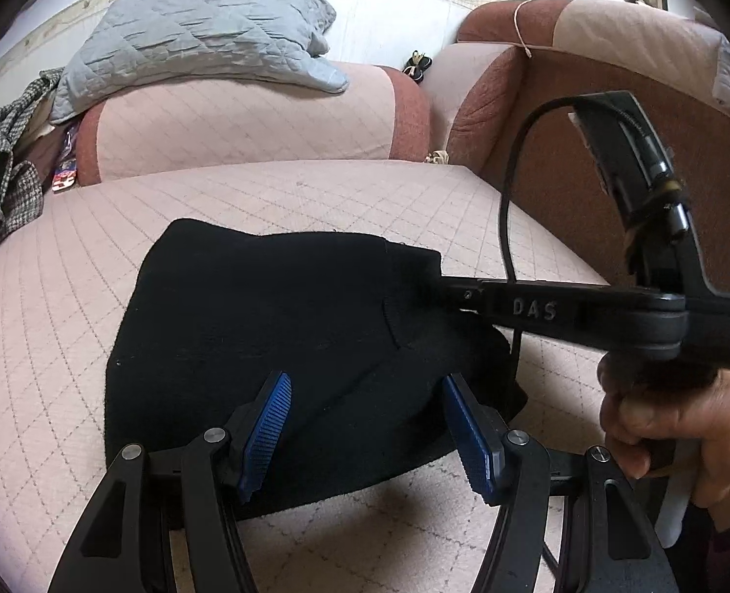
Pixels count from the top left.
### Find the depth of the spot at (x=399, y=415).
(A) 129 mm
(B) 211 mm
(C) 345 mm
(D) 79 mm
(A)

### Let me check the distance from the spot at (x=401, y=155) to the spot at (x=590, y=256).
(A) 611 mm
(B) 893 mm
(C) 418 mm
(C)

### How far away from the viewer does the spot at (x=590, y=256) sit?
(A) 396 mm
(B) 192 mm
(A)

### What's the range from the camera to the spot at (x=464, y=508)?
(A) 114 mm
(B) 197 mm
(A)

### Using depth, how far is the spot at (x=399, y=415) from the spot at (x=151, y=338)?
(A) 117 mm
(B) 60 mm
(A)

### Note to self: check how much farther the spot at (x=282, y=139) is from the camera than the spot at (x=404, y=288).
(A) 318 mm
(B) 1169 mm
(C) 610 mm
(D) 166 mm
(A)

